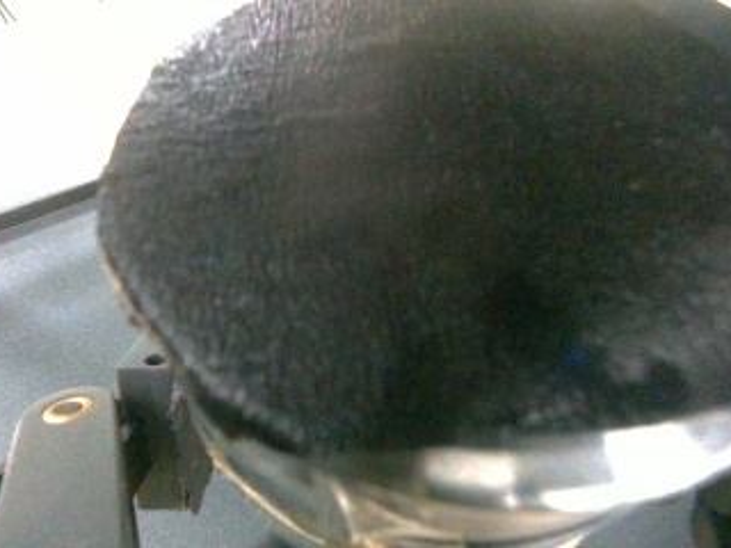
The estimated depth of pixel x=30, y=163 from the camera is 0.184 m.
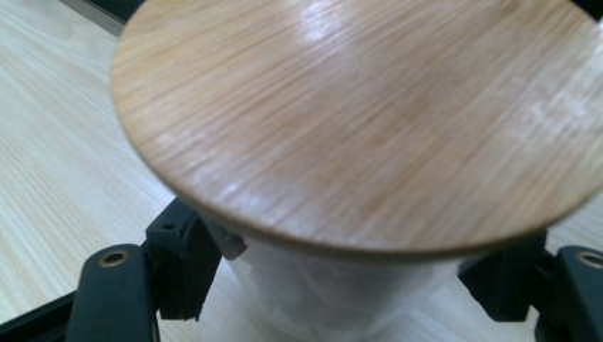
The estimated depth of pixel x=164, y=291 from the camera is 0.068 m.
